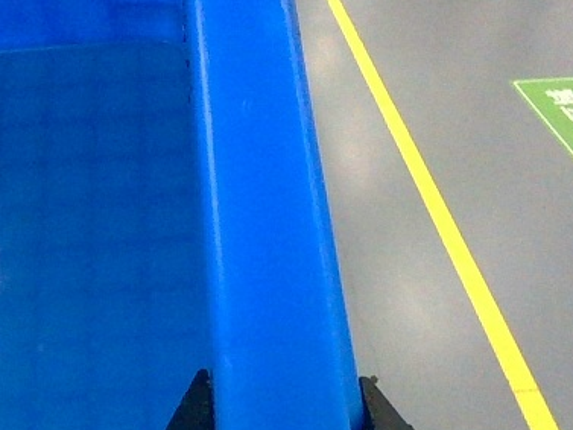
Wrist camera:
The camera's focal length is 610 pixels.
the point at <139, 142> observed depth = 26.4 cm
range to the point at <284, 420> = 7.1 cm
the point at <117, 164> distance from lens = 25.9 cm
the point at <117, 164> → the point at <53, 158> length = 2.8 cm
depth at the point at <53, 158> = 25.7 cm
